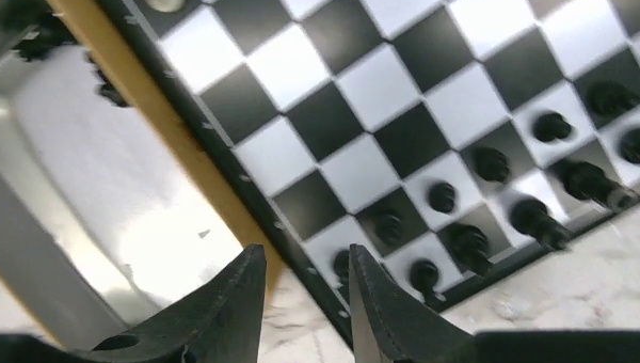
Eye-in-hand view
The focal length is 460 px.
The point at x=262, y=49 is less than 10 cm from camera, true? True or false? false
